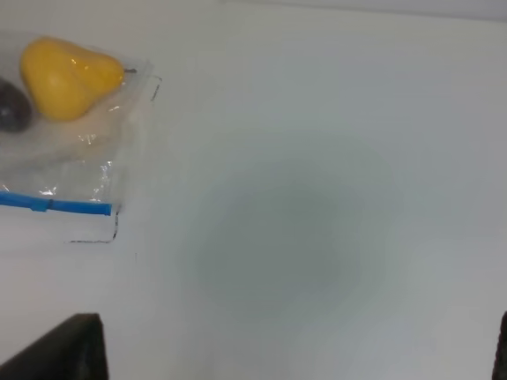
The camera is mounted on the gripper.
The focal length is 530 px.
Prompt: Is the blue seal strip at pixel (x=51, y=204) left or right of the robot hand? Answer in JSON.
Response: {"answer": "left"}

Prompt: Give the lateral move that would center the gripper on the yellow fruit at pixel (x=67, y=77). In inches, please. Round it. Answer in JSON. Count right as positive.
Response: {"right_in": -8}

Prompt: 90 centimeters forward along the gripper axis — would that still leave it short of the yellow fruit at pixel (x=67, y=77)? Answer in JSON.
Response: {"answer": false}

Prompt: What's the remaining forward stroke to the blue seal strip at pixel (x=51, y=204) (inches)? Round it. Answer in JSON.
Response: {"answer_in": 12}

